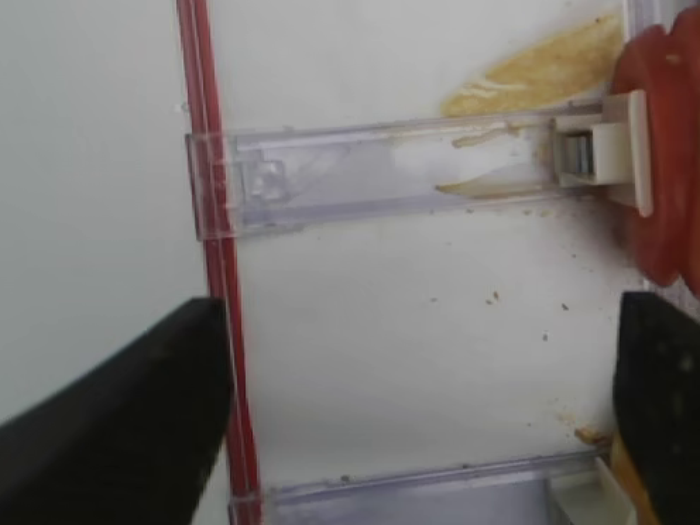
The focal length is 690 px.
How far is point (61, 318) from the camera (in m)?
0.253
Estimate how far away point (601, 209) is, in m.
0.266
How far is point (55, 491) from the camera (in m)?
0.066
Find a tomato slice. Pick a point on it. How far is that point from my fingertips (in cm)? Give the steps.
Where the fingertips would meet: at (425, 343), depth ≈ 12.1 cm
Tomato slice: at (651, 68), depth ≈ 21.8 cm
Ahead = object depth − fingertip depth = 21.8 − 12.1 = 9.7 cm
Right of the fingertips ≈ 7.2 cm
Down from the fingertips ≈ -6.4 cm
Straight-line distance = √(ahead² + right² + down²) = √(9.7² + 7.2² + (-6.4)²) = 13.7 cm
